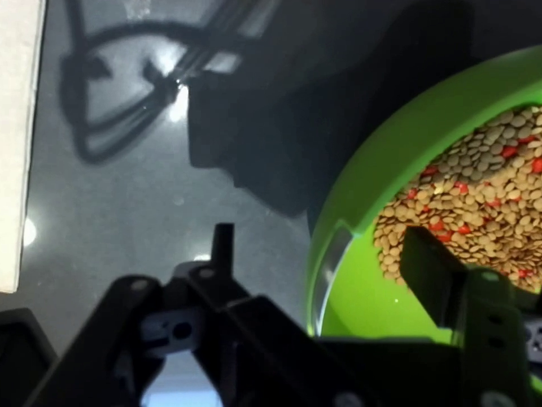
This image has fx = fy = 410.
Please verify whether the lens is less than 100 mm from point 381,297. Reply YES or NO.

NO

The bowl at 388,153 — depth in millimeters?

approx. 136 mm

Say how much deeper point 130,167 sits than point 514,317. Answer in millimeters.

approx. 105 mm

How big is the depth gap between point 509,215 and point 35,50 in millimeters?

approx. 41 mm

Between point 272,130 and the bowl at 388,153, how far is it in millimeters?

approx. 77 mm

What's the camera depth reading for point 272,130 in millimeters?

approx. 201 mm

